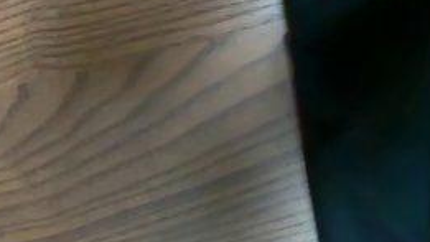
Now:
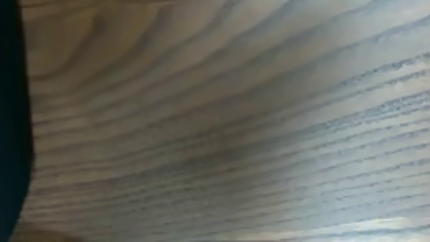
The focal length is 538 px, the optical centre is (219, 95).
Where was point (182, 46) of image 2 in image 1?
[101, 107]
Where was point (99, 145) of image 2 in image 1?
[37, 205]
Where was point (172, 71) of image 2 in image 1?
[95, 130]
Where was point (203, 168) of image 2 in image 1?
[136, 220]
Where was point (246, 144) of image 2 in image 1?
[173, 193]
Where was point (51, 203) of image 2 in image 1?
out of view
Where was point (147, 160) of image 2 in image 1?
[83, 216]
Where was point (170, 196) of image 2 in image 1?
out of view
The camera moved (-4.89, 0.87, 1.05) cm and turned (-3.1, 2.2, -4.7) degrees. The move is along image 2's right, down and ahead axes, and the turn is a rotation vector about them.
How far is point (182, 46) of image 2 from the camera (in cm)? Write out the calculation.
Same point in image 1: (101, 107)
Lens distortion: small
With the camera's turn undone = (101, 107) rotated by (3.1, -2.2, 4.7) degrees = (80, 67)
Shift in x = 80 − 182 = -102 px
Pixels from centre = 80 − 219 = -139 px
Depth = (focal length × move right − pixels from centre × move ahead) / shift = (538 × (-4.89) − (-139) × 1.05) / (-102) = (-2630.82 − (-145.95)) / (-102) = -2484.87 / (-102) = 24.4 cm
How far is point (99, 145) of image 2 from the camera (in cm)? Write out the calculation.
Same point in image 1: (37, 205)
Lens distortion: small
With the camera's turn undone = (37, 205) rotated by (3.1, -2.2, 4.7) degrees = (8, 160)
Shift in x = 8 − 99 = -91 px
Pixels from centre = 8 − 219 = -211 px
Depth = (focal length × move right − pixels from centre × move ahead) / shift = (538 × (-4.89) − (-211) × 1.05) / (-91) = (-2630.82 − (-221.55)) / (-91) = -2409.27 / (-91) = 26.5 cm
